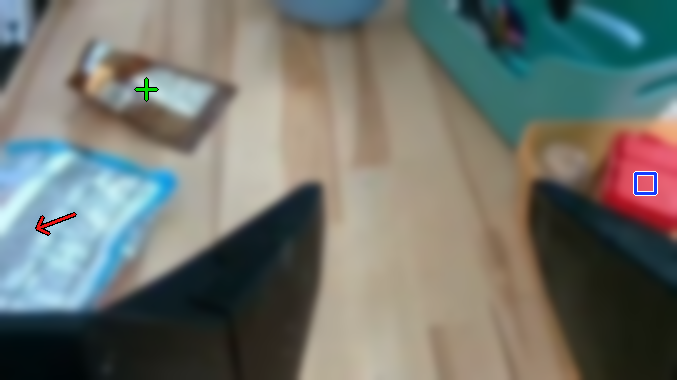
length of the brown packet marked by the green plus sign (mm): 127
